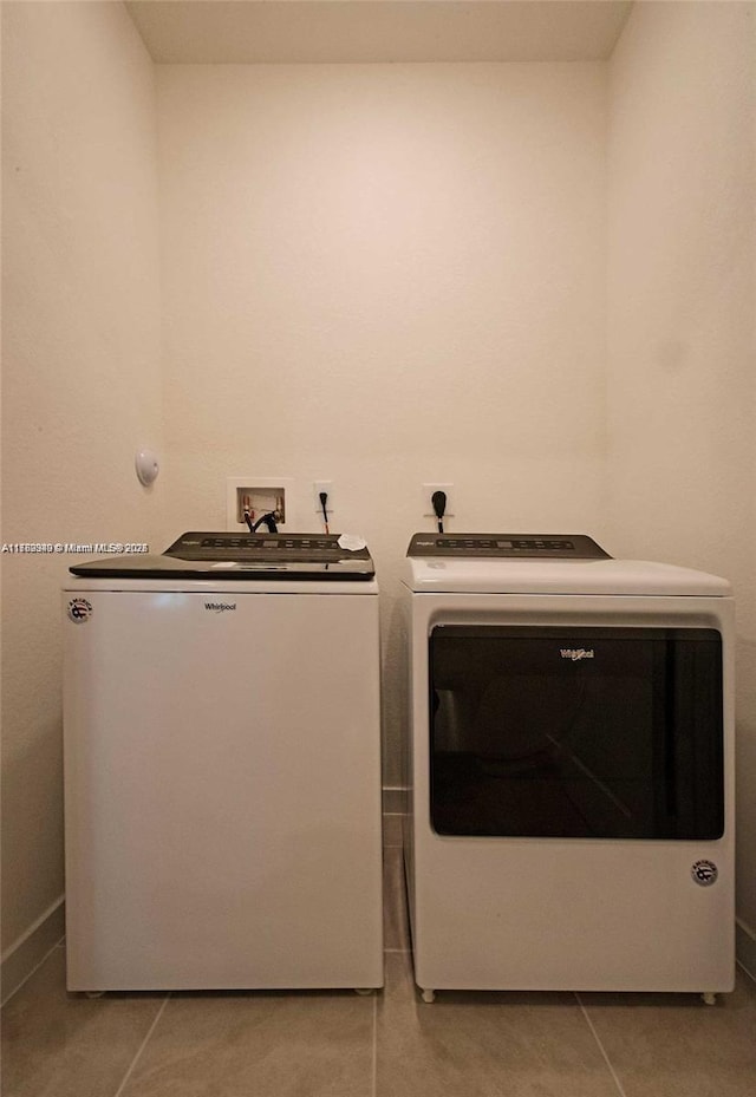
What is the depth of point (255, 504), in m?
1.629
